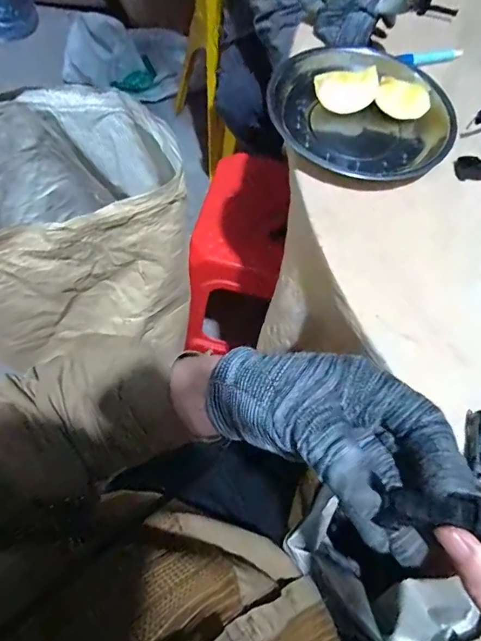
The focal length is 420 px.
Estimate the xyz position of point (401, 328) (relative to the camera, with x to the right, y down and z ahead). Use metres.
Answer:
(0.133, 0.007, 0.344)

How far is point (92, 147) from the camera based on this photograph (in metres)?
0.657

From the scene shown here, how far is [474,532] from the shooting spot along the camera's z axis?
0.167 metres

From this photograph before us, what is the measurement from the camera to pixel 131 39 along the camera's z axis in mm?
1690

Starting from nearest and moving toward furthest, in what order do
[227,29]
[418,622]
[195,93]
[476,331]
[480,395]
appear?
[480,395]
[476,331]
[418,622]
[227,29]
[195,93]

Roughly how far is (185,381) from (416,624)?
0.448 m

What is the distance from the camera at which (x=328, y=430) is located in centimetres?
19.4

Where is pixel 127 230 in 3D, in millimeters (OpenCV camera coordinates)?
(-145, -115, 534)

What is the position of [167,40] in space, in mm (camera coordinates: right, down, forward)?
(-299, -1142, 1702)

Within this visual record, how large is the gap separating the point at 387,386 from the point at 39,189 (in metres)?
0.731

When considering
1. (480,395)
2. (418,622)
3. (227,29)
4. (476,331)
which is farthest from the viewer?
(227,29)

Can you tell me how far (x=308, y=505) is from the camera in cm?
52.4

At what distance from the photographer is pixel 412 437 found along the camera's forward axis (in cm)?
19.9

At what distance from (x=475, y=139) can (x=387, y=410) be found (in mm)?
388

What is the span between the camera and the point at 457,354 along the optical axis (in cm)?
33.9

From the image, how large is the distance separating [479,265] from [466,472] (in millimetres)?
261

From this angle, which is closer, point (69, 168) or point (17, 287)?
point (17, 287)

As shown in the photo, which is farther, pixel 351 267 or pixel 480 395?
pixel 351 267

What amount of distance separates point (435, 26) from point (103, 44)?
160.2 cm

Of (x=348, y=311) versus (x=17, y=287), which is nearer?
(x=348, y=311)

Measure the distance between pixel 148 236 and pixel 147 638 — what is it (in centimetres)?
44.1

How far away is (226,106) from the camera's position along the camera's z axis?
1.069m

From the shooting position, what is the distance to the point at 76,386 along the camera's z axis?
30.2cm
